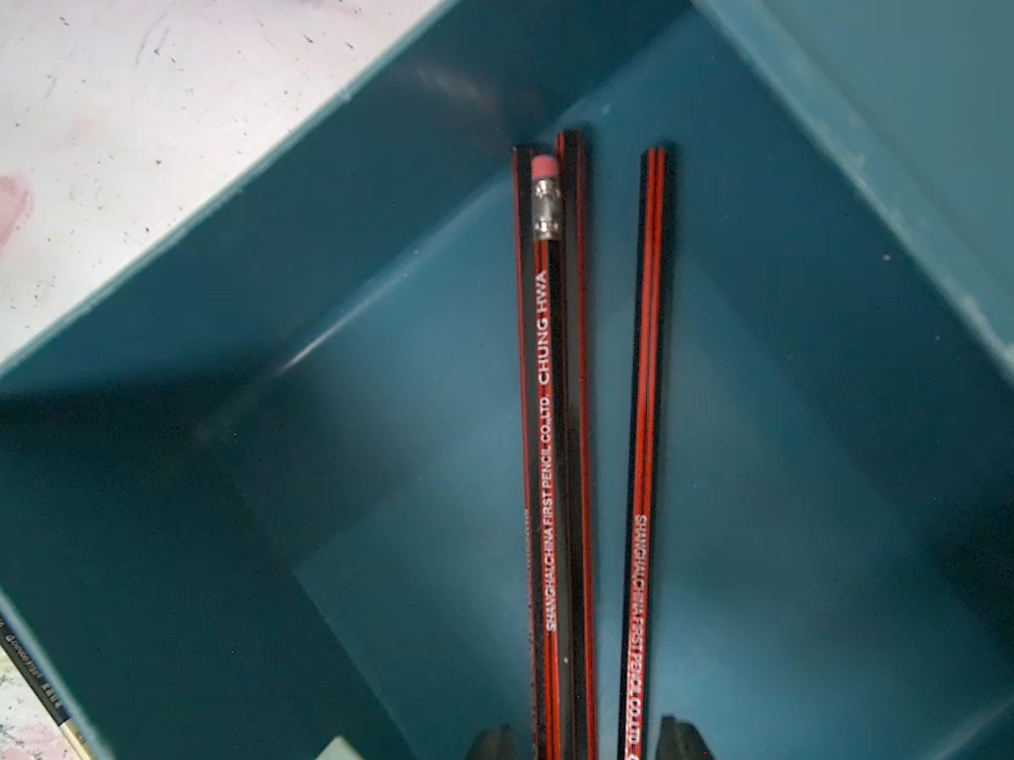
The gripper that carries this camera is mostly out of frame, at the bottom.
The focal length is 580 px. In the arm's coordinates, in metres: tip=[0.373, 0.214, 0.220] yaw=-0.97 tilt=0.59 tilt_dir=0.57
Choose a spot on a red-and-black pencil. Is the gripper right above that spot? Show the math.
Red-and-black pencil: at (659, 160)
Where the gripper would land: (578, 676)
Error right in the image ≈ 0.018 m
Error up in the image ≈ 0.118 m
Image right, in the arm's axes = (cos(yaw), sin(yaw)) = (cos(-0.97), sin(-0.97)) = (0.565, -0.825)
Image up, in the arm's axes = (-sin(yaw), cos(yaw)) = (0.825, 0.565)
Move = error right · image right + error up · image up = 0.018 · (0.565, -0.825) + 0.118 · (0.825, 0.565) = (0.108, 0.052) m
New position = tip + move = (0.373, 0.214) + (0.108, 0.052) = (0.481, 0.266) m
Length of the move = √(0.108² + 0.052²) = 0.120 m
Lined up (within 0.02 m)? 0.120 ≥ 0.02, so no
